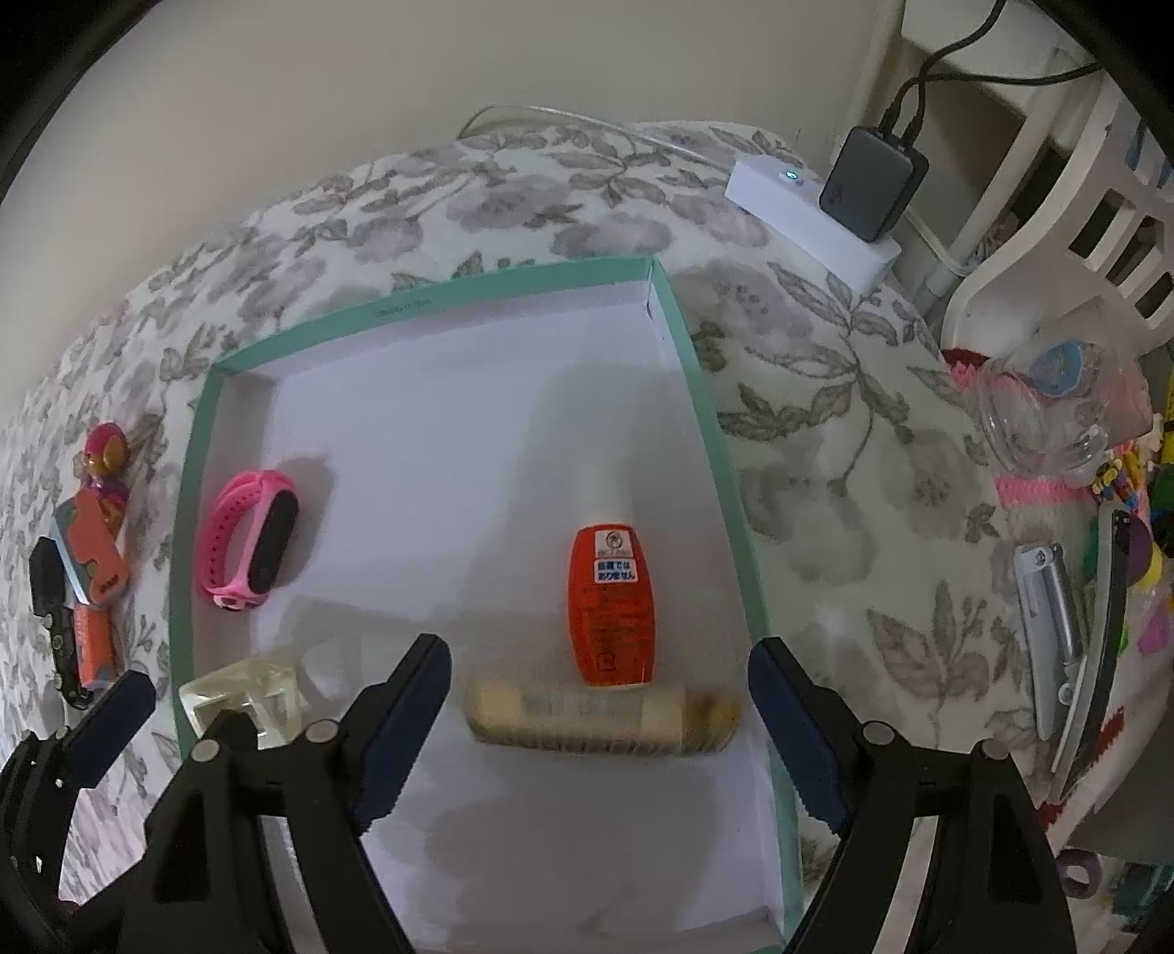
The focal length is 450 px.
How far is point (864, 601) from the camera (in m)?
0.161
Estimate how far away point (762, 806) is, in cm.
13.5
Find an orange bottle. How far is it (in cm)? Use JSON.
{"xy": [608, 605], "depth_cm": 13.8}
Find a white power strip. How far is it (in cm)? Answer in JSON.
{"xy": [807, 213], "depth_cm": 20.4}
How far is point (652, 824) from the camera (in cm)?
13.4
